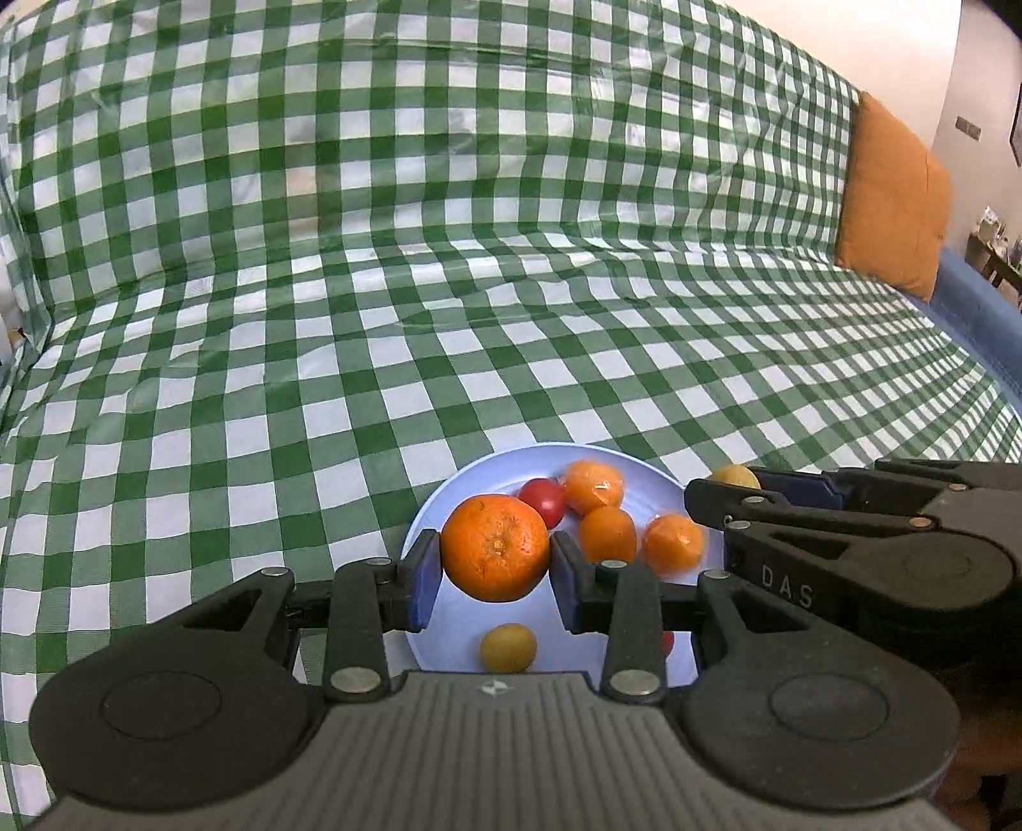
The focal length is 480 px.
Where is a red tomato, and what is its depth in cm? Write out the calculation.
Location: (544, 495)
Edge pixels: (529, 481), (563, 515)
Apparent size = √((563 − 529)² + (515 − 481)²) = 48 px
Physical size ≈ 2.9 cm
Depth = focal length × physical size ÷ apparent size = 480 × 2.9 ÷ 48 = 29.0 cm
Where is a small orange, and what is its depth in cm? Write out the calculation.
Location: (605, 529)
Edge pixels: (578, 534), (635, 534)
Apparent size = 635 − 578 = 57 px
Physical size ≈ 3.2 cm
Depth = focal length × physical size ÷ apparent size = 480 × 3.2 ÷ 57 = 26.9 cm
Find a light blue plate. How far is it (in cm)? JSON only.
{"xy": [448, 644], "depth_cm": 22.4}
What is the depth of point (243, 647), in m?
0.062
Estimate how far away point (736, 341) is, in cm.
47.8
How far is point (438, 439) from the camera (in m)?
0.328
